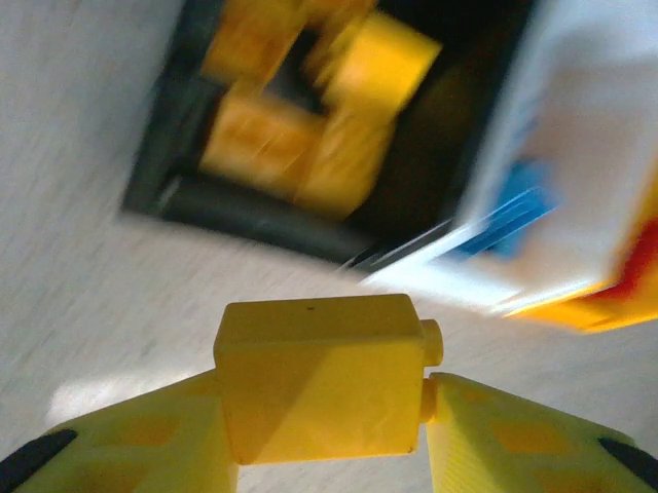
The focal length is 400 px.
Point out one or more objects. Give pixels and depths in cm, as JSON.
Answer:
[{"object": "yellow brick", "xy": [320, 371], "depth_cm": 8.1}]

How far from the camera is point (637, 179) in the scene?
218mm

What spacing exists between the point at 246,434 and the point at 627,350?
0.509 meters

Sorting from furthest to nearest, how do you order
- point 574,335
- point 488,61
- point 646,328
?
point 646,328, point 574,335, point 488,61

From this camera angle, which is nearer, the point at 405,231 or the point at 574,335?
the point at 405,231

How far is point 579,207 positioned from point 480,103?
0.393 ft

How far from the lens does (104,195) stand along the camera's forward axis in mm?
174

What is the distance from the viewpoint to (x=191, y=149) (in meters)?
0.162

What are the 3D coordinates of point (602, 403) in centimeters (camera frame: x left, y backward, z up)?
(-31.2, -45.0, -17.9)

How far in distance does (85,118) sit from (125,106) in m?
0.016

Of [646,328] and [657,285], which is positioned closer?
[657,285]

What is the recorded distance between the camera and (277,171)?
0.594 feet

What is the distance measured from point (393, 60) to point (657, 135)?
0.517 ft

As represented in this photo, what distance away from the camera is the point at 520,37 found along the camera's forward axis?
155 mm

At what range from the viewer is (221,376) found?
0.257 ft

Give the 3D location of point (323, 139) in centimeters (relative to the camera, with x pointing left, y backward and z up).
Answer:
(0.3, -18.9, 5.0)

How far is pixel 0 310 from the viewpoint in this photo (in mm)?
168

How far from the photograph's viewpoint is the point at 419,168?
181 mm
